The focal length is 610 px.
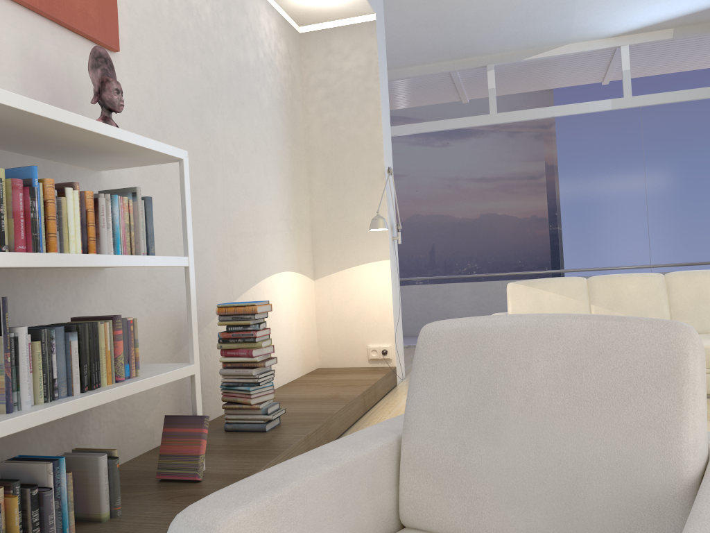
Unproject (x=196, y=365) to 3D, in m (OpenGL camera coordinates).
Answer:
(-0.69, -0.43, -2.66)

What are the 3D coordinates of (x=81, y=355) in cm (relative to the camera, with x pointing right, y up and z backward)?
(-92, -30, -207)

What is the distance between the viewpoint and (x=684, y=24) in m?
6.95

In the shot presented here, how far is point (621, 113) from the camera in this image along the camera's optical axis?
7.23 meters

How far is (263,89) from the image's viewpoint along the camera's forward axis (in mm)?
4690

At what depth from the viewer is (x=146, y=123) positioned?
3.20 meters

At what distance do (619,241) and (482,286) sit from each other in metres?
2.07

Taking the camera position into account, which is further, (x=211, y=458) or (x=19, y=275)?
(x=211, y=458)

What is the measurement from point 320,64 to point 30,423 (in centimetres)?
440

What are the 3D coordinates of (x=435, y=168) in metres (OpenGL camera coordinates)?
(1.69, 2.08, -13.01)

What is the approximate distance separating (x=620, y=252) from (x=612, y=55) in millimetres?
2469

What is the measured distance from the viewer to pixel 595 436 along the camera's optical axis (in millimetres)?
1210

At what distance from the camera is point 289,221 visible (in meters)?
5.04

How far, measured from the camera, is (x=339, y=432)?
3.70 meters

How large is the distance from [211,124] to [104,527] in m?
2.50

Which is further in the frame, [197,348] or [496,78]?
[496,78]

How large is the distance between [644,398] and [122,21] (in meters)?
2.92

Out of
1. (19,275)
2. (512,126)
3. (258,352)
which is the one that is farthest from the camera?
(512,126)

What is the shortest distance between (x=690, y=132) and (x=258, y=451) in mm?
6408

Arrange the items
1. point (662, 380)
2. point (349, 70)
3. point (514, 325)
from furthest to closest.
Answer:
point (349, 70) → point (514, 325) → point (662, 380)

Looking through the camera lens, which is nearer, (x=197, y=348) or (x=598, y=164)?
(x=197, y=348)

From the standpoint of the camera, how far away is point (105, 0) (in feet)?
9.43

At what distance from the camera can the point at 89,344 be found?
211 cm
